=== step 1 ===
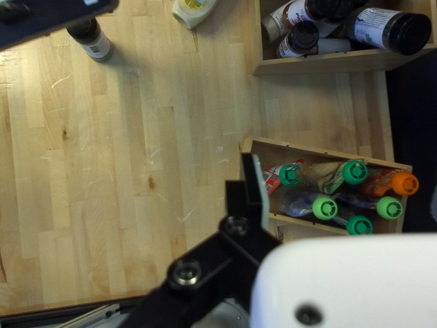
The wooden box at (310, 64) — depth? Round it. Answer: 56 centimetres
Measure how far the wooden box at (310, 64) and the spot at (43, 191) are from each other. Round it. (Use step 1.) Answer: 51 centimetres
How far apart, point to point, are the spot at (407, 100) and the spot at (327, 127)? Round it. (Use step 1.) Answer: 31 centimetres
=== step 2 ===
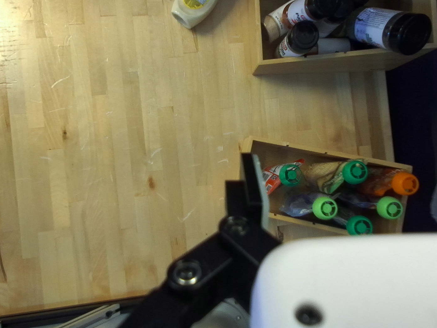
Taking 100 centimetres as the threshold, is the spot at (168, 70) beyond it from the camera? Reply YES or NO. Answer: NO
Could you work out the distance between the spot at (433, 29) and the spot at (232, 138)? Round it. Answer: 36 centimetres
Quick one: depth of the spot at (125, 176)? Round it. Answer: 59 centimetres
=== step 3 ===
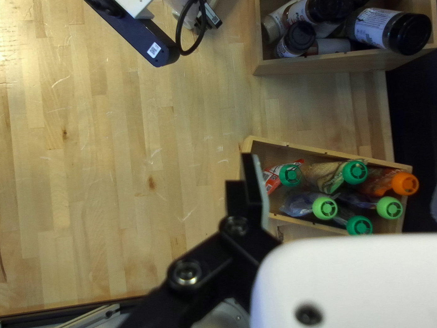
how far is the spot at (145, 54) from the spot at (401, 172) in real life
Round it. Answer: 38 centimetres
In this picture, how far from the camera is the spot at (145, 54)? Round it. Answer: 40 centimetres
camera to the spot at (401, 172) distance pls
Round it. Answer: 47 centimetres
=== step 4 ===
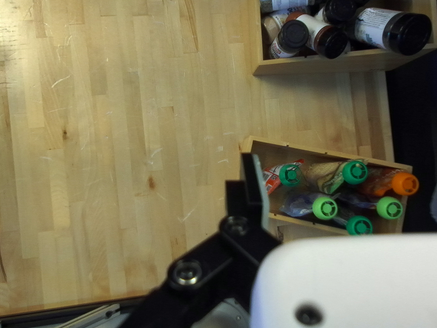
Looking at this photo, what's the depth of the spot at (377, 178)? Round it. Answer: 50 centimetres
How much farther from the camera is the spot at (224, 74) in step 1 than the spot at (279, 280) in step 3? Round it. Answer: 52 centimetres
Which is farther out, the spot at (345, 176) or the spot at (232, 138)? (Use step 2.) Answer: the spot at (232, 138)
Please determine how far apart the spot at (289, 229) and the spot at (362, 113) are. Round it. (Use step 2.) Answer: 26 centimetres
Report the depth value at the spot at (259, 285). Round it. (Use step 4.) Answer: 9 centimetres
